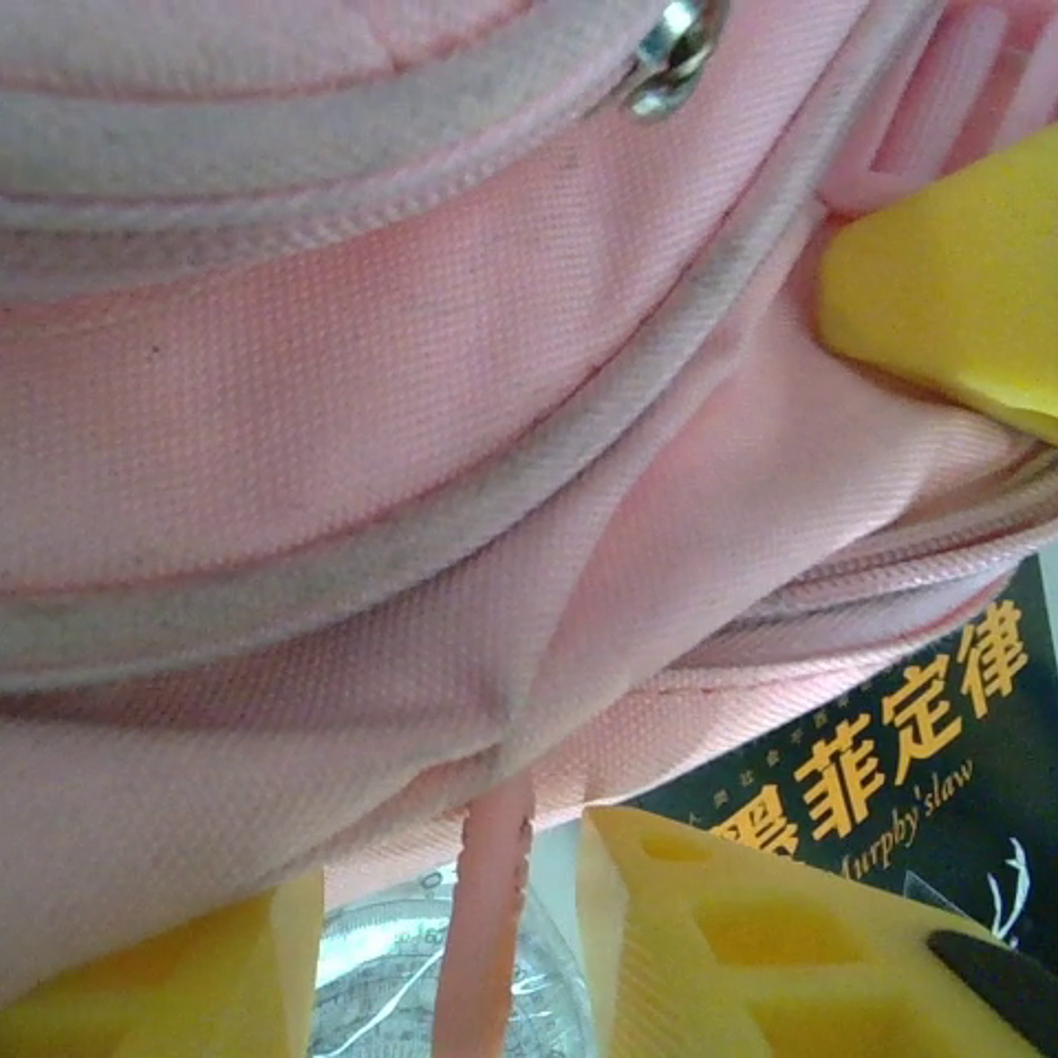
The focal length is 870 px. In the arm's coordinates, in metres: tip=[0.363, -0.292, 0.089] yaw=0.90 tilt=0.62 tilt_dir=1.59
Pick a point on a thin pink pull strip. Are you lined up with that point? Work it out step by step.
Thin pink pull strip: pixel (490, 915)
Going straight down, the gripper lands at: (449, 850)
Gap right in the picture ≈ -0.001 m
Gap up in the picture ≈ -0.002 m
Picture right, in the arm's axes = (cos(yaw), sin(yaw)) = (cos(0.90), sin(0.90)) = (0.622, 0.783)
Picture up, in the arm's axes = (-sin(yaw), cos(yaw)) = (-0.783, 0.622)
Move = gap right × picture right + gap up × picture up = -0.001 × (0.622, 0.783) + (-0.002) × (-0.783, 0.622) = (0.001, -0.002) m
New position = tip + move = (0.363, -0.292) + (0.001, -0.002) = (0.364, -0.294) m
Length of the move = √(0.001² + (-0.002)²) = 0.002 m
Lined up (within 0.02 m)? 0.002 < 0.02, so yes
